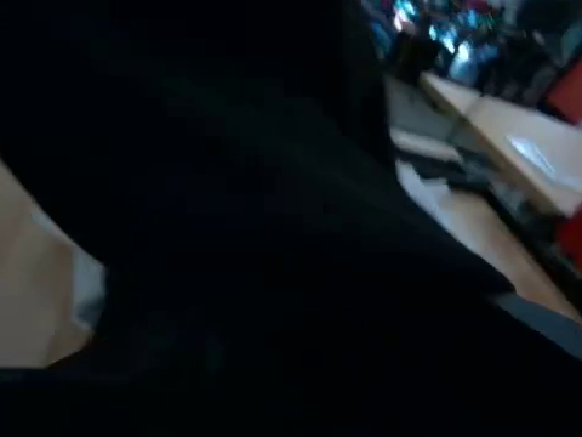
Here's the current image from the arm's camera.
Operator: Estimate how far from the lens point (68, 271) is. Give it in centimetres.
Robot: about 27.6 cm
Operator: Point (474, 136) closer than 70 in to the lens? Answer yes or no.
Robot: yes
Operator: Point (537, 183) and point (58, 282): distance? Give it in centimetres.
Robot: about 72.0 cm
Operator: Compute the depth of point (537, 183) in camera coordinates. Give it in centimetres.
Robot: about 66.9 cm
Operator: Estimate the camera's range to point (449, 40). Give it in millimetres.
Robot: about 4037 mm
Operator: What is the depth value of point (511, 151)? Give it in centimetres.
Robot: about 76.3 cm
